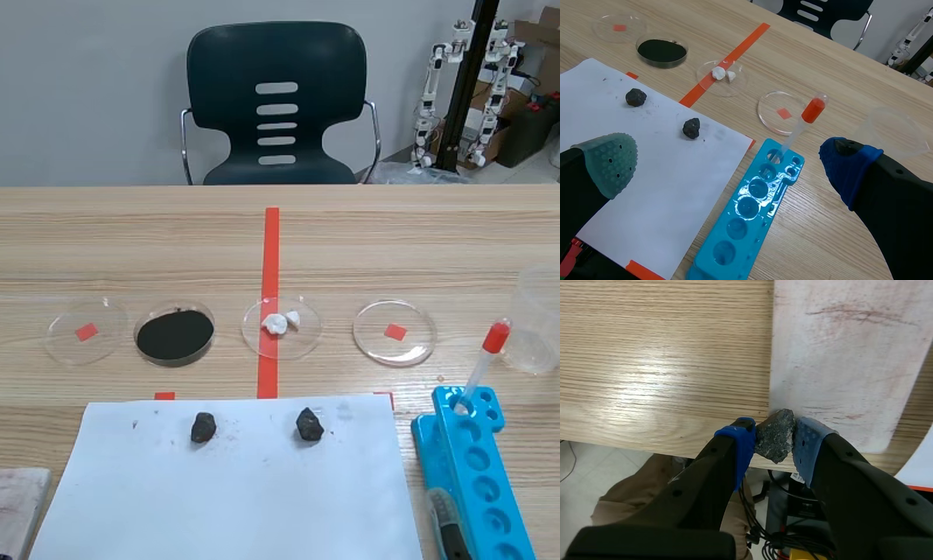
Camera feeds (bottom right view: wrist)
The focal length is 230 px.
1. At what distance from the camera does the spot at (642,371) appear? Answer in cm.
Roughly 13 cm from the viewpoint.
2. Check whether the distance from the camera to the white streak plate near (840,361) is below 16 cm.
yes
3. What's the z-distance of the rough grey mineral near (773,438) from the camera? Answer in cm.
Around 14 cm.
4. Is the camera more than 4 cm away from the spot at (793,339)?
yes
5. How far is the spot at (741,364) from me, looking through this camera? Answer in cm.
The spot at (741,364) sits about 12 cm away.
